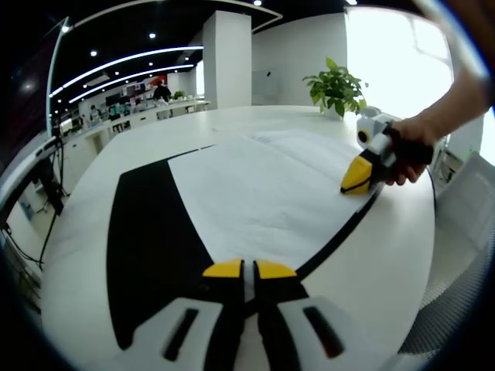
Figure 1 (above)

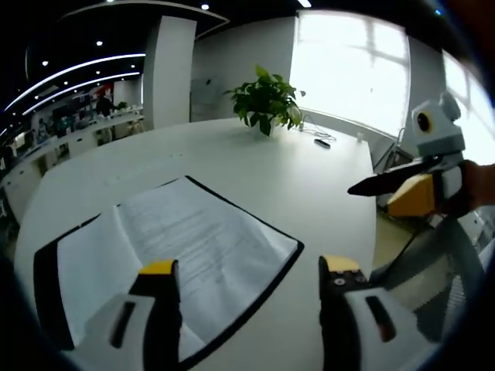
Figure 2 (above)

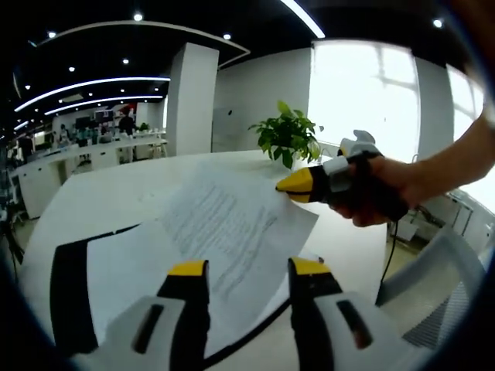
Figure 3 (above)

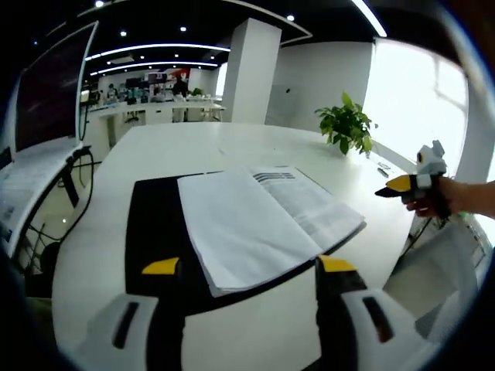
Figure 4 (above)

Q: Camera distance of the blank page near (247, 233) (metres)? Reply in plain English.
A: The scene depth at the blank page near (247, 233) is 0.261 m.
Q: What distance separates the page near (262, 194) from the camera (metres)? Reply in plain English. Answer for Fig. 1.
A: The page near (262, 194) appears at a camera distance of 0.196 m.
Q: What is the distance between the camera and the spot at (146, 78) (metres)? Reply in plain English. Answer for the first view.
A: Relative to the camera, the spot at (146, 78) sits at a depth of 4.598 m.
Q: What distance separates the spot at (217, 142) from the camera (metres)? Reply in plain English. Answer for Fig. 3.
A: The z-distance from the camera to the spot at (217, 142) is 3.887 m.
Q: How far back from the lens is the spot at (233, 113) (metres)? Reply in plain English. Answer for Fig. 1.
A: The spot at (233, 113) has a depth from the camera of 0.801 m.
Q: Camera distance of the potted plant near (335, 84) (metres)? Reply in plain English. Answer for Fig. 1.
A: The depth of the potted plant near (335, 84) is 0.683 m.
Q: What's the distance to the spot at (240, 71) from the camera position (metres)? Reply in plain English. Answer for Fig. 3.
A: Along the camera's viewing axis, the spot at (240, 71) is 3.067 m out.
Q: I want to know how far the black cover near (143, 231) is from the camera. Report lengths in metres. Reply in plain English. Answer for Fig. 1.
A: The range from the camera to the black cover near (143, 231) is 0.147 m.
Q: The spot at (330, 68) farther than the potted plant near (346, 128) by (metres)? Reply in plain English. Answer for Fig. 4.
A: The depth offset of the spot at (330, 68) relative to the potted plant near (346, 128) is 1.397 m.
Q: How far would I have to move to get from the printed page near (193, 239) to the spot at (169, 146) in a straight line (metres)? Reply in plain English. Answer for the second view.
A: The distance from the printed page near (193, 239) to the spot at (169, 146) is 0.512 m.
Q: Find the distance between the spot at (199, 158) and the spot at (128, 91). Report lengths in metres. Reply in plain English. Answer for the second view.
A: The straight-line distance between the spot at (199, 158) and the spot at (128, 91) is 6.871 m.
